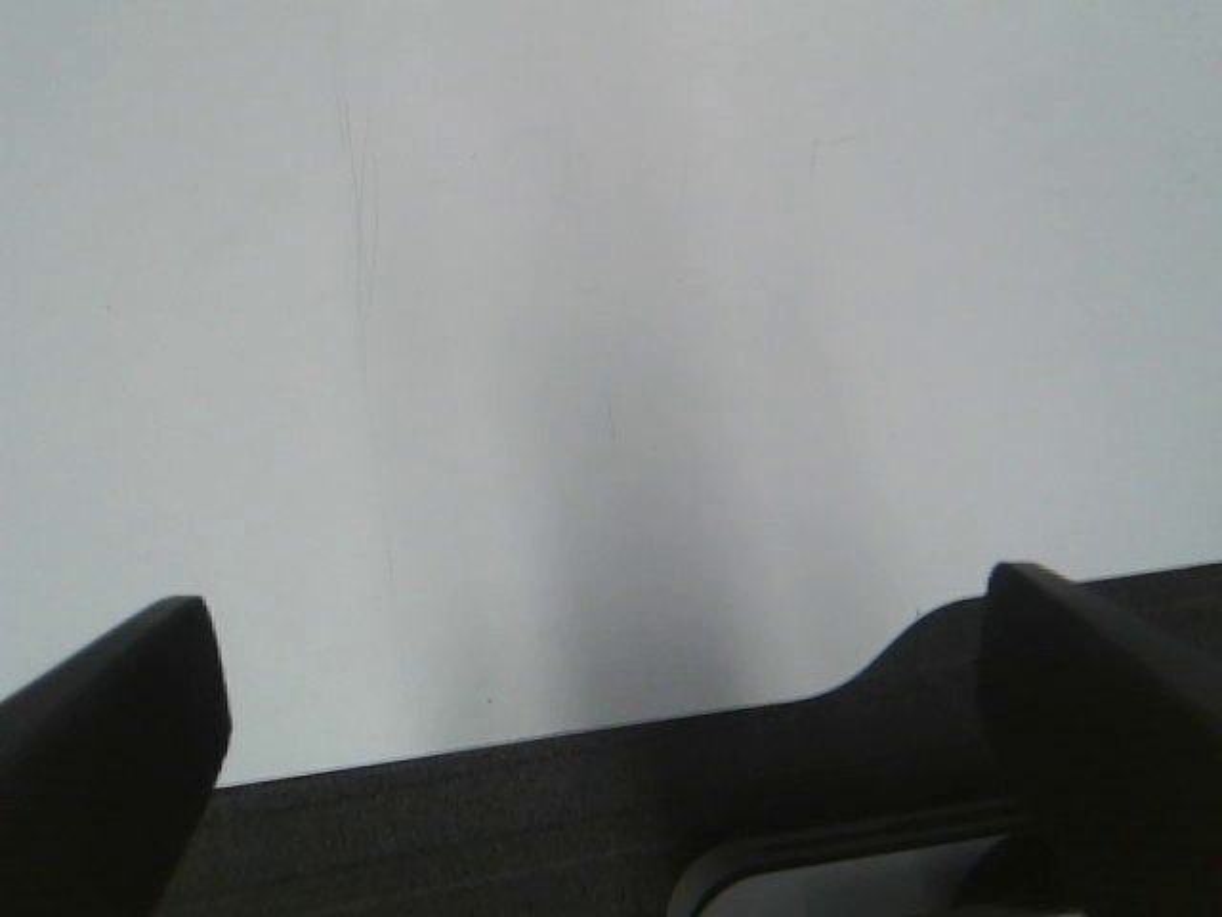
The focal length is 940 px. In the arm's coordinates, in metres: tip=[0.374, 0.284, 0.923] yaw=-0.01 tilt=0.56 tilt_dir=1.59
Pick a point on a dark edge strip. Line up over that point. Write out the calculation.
Dark edge strip: at (575, 805)
Going straight down, the gripper lands at: (602, 628)
Offset right in the image ≈ -0.007 m
Offset up in the image ≈ -0.056 m
Image right, in the arm's axes = (cos(yaw), sin(yaw)) = (cos(-0.01), sin(-0.01)) = (1.000, -0.010)
Image up, in the arm's axes = (-sin(yaw), cos(yaw)) = (0.010, 1.000)
Move = offset right · image right + offset up · image up = -0.007 · (1.000, -0.010) + (-0.056) · (0.010, 1.000) = (-0.008, -0.056) m
Target = tip + move = (0.374, 0.284) + (-0.008, -0.056) = (0.366, 0.228) m
Distance to move = √((-0.008)² + (-0.056)²) = 0.057 m
Lined up to begin with (within 0.02 m)? 0.057 ≥ 0.02, so no
